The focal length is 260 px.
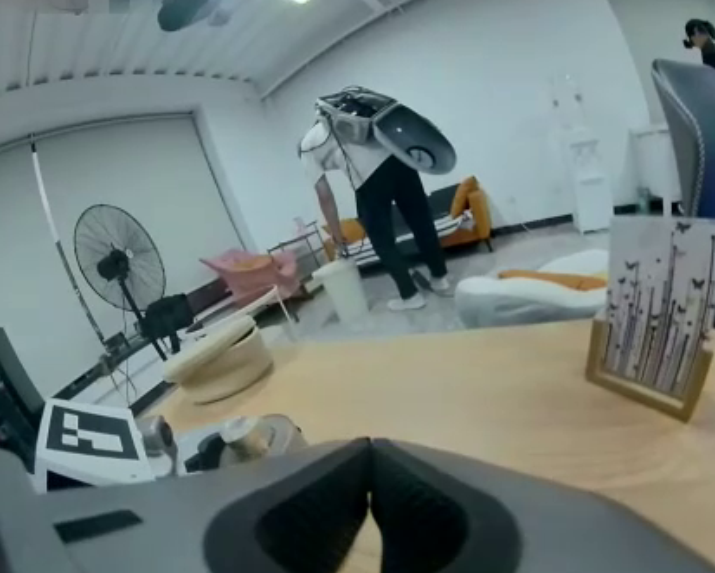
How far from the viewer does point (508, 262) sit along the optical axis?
71.25 inches

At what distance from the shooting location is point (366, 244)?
272.9 cm

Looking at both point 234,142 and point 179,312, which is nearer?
point 179,312

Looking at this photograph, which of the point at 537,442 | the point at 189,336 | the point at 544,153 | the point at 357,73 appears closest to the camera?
the point at 537,442

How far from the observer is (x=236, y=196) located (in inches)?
110.71

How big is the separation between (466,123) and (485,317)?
262.8cm

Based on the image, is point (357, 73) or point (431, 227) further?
point (357, 73)

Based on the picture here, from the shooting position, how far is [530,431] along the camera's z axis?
180 mm

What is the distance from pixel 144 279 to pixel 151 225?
99.8 cm

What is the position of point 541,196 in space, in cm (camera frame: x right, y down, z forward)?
(185.3, -96.2, 225.4)

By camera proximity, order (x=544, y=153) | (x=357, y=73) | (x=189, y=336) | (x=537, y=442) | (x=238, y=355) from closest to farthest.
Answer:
(x=537, y=442)
(x=238, y=355)
(x=189, y=336)
(x=544, y=153)
(x=357, y=73)

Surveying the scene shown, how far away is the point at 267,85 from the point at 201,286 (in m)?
2.761

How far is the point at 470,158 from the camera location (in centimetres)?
247.2

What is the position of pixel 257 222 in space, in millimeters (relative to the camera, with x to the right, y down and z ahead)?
(-1191, -767, 2995)

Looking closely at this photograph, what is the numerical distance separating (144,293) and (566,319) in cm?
224.6

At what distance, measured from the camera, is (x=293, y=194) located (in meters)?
3.515

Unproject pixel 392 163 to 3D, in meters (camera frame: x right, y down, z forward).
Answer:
(0.188, -0.700, 1.408)

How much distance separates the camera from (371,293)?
2241 millimetres

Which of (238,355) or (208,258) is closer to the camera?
(238,355)

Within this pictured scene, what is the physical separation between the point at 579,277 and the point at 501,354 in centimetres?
54.9

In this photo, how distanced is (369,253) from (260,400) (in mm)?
2368

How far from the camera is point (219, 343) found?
1.328 feet

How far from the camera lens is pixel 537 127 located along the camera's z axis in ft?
6.637
